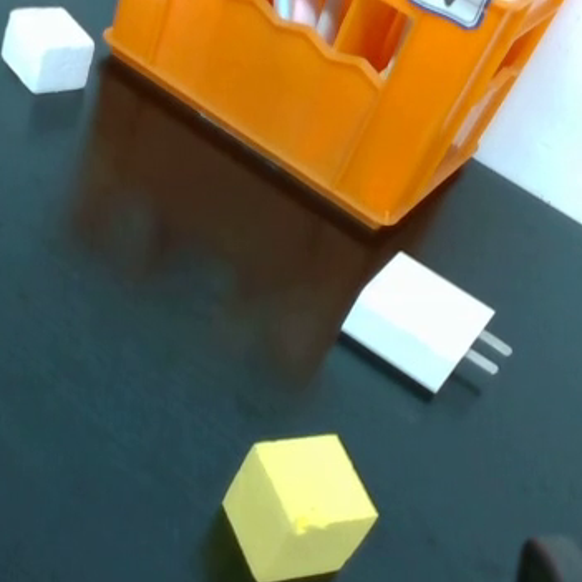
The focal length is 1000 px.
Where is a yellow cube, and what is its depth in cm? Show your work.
Location: (299, 506)
Endpoints: (236, 537), (359, 476)
Size in pixels = sqrt((359 - 236)^2 + (537 - 476)^2) = 137 px
True size: about 4.8 cm
Distance = focal length * true size / size in pixels = 1000 * 4.8 / 137 = 35.0 cm
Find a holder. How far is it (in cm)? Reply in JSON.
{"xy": [358, 78], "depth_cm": 48.9}
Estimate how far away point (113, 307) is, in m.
0.43
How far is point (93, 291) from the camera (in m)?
0.43
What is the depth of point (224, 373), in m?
0.42
